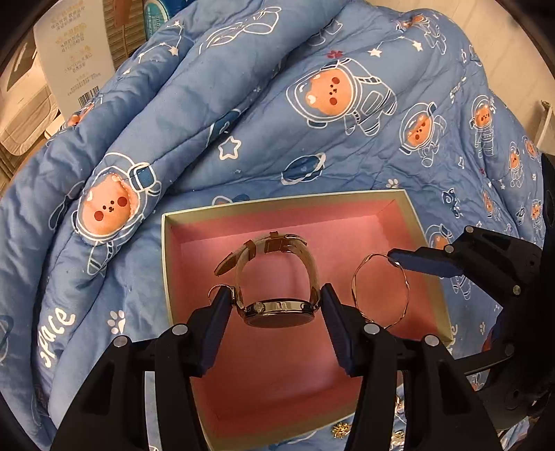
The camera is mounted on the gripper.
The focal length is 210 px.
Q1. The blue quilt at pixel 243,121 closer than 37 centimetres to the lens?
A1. Yes.

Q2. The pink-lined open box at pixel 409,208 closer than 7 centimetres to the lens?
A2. No.

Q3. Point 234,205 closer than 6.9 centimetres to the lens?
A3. No.

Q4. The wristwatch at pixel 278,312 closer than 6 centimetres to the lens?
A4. No.

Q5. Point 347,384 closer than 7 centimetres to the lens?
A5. No.

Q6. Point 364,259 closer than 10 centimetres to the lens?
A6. No.

